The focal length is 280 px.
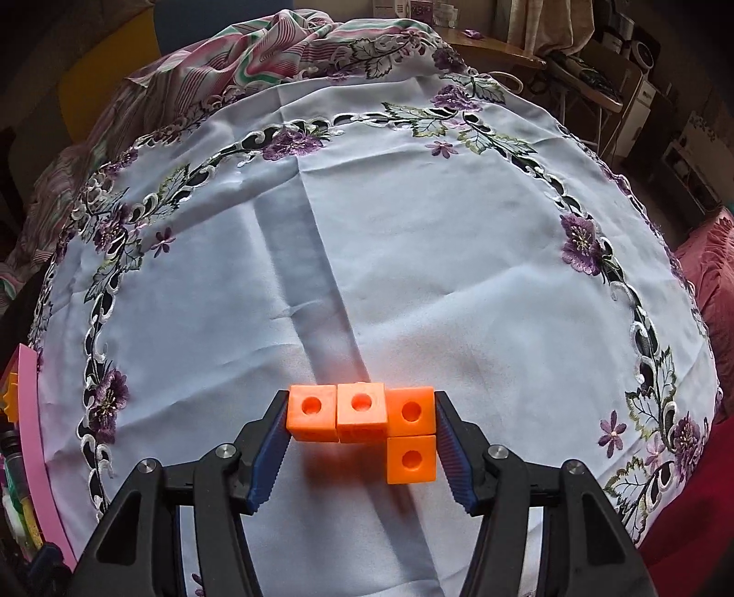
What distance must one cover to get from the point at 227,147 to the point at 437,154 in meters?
0.215

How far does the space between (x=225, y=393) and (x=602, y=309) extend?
0.832 feet

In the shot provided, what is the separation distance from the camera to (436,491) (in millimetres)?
115

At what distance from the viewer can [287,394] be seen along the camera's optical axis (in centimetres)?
11.0

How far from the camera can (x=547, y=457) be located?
0.377 feet

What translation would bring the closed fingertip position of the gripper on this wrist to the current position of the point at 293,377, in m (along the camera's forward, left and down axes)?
(0.015, 0.037, -0.007)

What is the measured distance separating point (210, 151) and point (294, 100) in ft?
0.383

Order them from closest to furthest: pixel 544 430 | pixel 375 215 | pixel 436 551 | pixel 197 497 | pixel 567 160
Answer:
1. pixel 197 497
2. pixel 436 551
3. pixel 544 430
4. pixel 375 215
5. pixel 567 160

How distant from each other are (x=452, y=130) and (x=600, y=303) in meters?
0.214

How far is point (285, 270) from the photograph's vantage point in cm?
17.1

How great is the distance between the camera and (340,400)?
0.337 ft

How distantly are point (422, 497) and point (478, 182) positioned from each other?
22.4 cm

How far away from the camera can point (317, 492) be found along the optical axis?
11.9 cm

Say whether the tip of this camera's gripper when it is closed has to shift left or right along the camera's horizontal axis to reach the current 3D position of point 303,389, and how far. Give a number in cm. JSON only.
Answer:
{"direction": "left", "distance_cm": 2.4}

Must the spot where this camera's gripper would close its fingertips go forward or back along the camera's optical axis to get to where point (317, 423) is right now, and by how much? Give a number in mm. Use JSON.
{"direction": "back", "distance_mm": 31}

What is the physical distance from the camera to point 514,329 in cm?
14.7

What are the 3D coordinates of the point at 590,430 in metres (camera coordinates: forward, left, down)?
(0.117, -0.137, 0.065)

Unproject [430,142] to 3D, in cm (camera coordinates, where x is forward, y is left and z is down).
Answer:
(22.0, -6.5, -16.7)

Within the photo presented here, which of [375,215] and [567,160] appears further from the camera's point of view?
[567,160]

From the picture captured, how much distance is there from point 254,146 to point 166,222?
0.117 meters

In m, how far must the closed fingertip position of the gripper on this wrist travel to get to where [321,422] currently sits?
0.034

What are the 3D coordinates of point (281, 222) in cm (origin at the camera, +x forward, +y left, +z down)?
(18.7, 5.7, -7.0)

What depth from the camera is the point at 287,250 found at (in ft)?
0.580

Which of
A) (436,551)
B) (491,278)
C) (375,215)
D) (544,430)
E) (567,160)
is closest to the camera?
(436,551)

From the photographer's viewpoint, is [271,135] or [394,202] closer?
[394,202]

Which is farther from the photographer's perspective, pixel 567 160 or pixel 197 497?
pixel 567 160

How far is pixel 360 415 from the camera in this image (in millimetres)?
98
